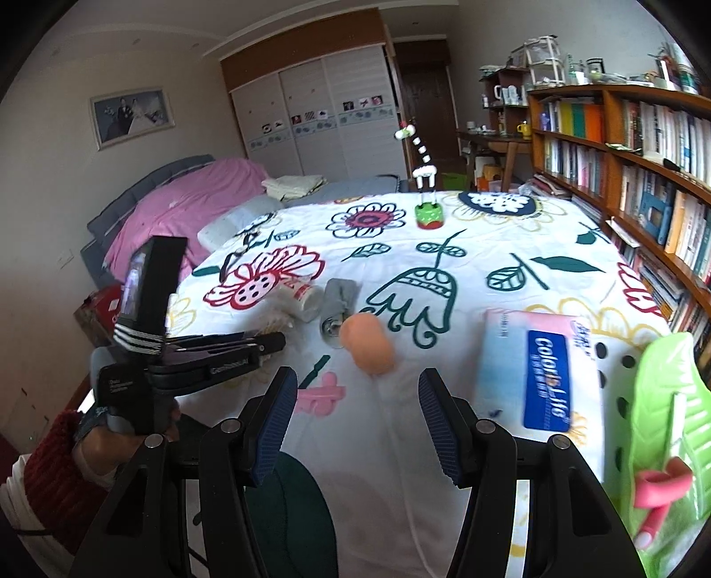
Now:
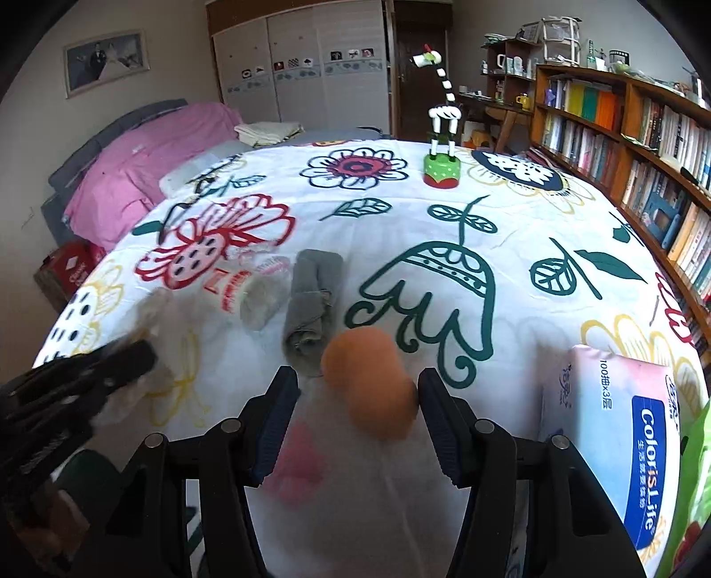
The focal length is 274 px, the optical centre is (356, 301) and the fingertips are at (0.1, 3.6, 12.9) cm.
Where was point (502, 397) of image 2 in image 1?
[454, 354]
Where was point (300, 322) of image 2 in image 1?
[329, 316]
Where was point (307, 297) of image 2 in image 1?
[333, 304]
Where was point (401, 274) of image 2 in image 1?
[394, 290]
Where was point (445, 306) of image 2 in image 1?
[420, 305]
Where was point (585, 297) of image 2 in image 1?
[532, 289]
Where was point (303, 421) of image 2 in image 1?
[330, 372]
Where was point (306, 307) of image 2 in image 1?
[333, 309]
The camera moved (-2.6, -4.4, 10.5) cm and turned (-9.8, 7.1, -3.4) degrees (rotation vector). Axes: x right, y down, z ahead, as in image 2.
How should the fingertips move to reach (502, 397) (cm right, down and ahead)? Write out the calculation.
Same point in image 1: (454, 354)
Lens distortion: too large to triangulate
Depth by eye ≈ 12.9 cm
Right of the camera ≈ 8.0 cm
Down from the camera ≈ 5.3 cm
Offset = (right, down, depth) − fingertips = (8.0, 5.3, 12.9) − (0.1, 3.6, 12.9) = (7.9, 1.7, 0.0) cm
Would closing now pinch that exact spot? no
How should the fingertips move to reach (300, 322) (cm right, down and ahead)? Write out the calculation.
Same point in image 1: (329, 316)
Lens distortion: small
Without the rotation = (329, 316) rotated by (9.8, -7.1, 3.4) degrees = (294, 266)
Parallax in y = 266 − 322 = -56 px
Pixels from centre = 266 − 301 = -35 px
Depth = (focal length × move down − pixels from centre × move ahead) / parallax = (274 × (-4.4) − (-35) × 10.5) / (-56) = (-1205.6 − (-367.5)) / (-56) = -838.1 / (-56) = 15.0 cm
Right of the camera = (x − centre x) × depth / focal length = (300 − 356) × 15.0 / 274 = -3.1 cm
Down from the camera = (y − centre y) × depth / focal length = (322 − 301) × 15.0 / 274 = 1.1 cm
Offset = (right, down, depth) − fingertips = (-3.1, 1.1, 15.0) − (0.1, 3.6, 12.9) = (-3.2, -2.5, 2.1) cm
Would closing now pinch that exact spot? no
